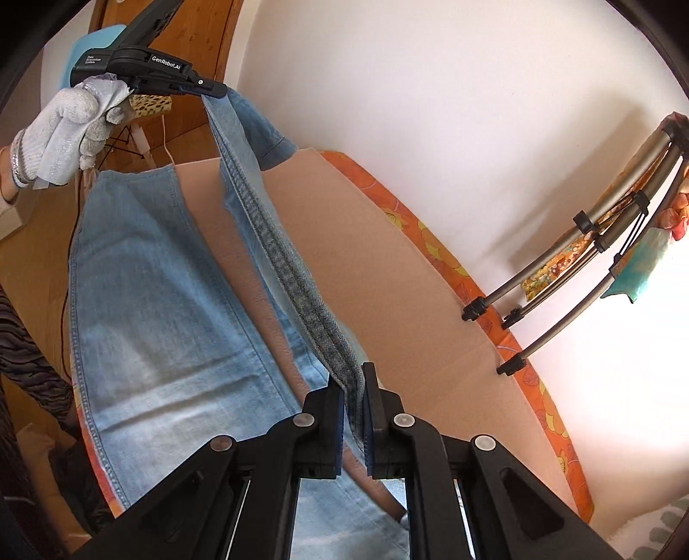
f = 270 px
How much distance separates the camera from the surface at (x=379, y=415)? The depth is 3.1 in.
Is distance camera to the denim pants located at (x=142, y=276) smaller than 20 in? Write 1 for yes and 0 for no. 1
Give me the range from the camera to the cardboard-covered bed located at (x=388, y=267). It's about 15.7 in away.
